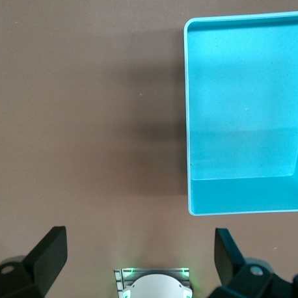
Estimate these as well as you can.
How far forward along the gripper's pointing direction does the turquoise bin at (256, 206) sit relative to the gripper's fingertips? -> roughly 279 mm
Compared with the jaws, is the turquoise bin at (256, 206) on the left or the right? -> right
